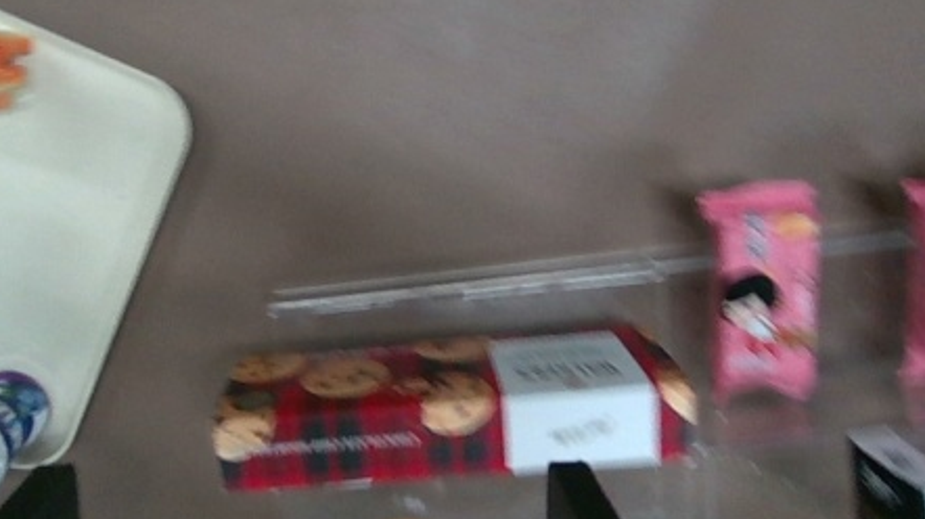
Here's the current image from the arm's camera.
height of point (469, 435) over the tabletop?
About 11.2 cm
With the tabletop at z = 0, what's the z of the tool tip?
About 34.3 cm
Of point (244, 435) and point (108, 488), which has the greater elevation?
Point (244, 435)
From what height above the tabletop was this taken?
About 48.9 cm
